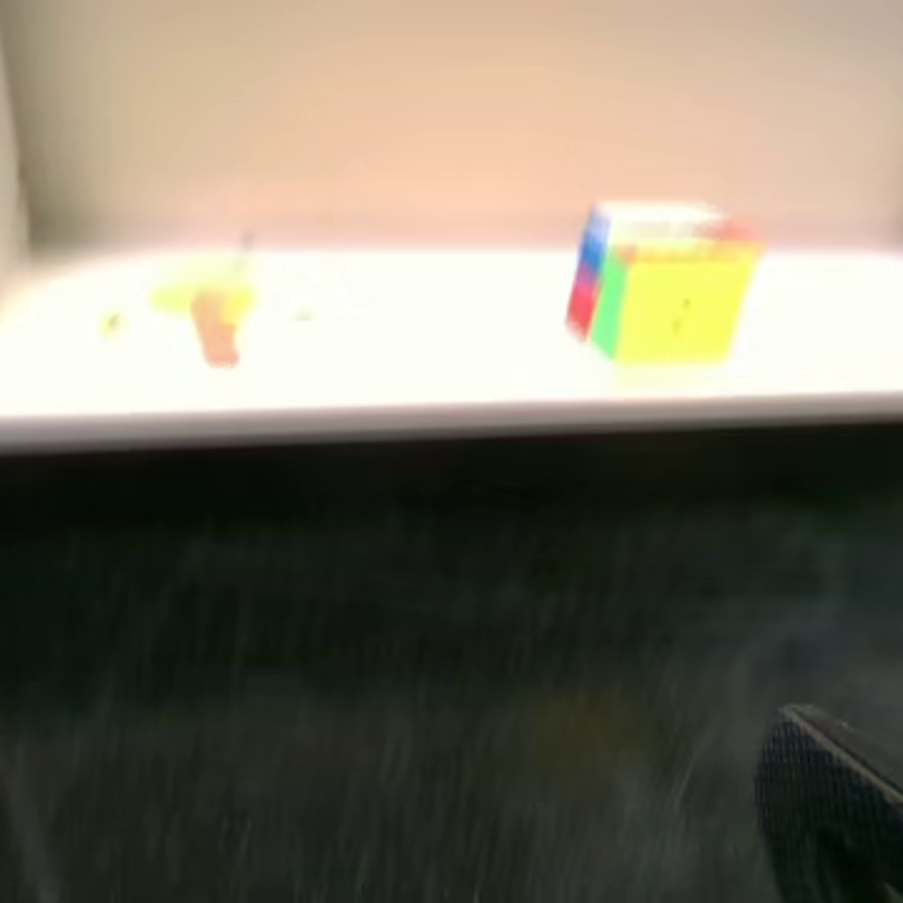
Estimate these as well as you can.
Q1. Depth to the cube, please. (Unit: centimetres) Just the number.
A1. 31

